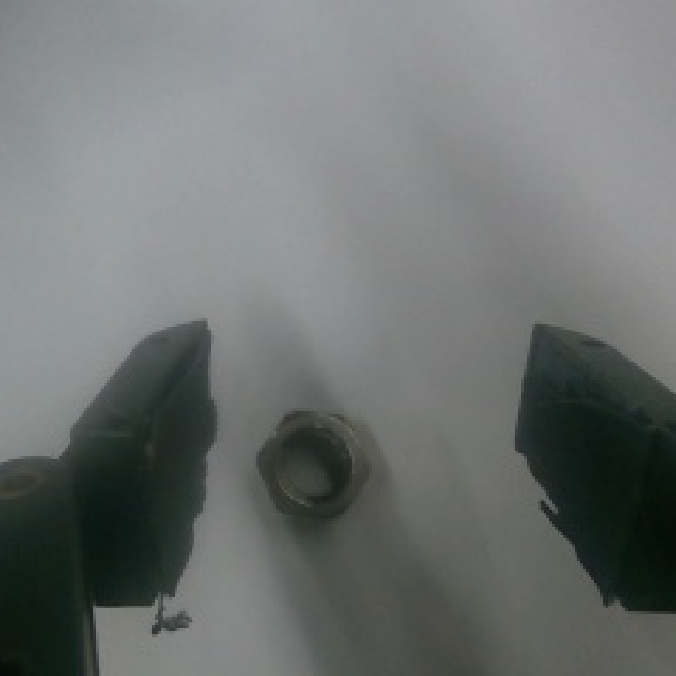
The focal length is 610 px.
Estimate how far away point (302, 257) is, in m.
0.147
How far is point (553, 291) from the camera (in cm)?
14.4
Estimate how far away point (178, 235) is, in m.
0.150
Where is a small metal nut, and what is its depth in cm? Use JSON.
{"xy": [325, 440], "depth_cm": 12.9}
